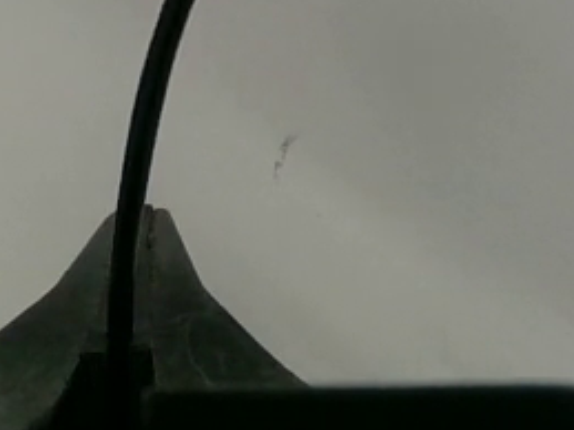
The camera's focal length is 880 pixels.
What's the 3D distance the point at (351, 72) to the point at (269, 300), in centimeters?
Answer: 7.0
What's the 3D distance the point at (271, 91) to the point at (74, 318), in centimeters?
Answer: 17.4
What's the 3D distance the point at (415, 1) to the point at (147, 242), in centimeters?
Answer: 15.0
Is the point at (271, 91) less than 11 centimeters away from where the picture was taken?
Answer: No
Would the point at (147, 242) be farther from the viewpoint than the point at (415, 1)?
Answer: No
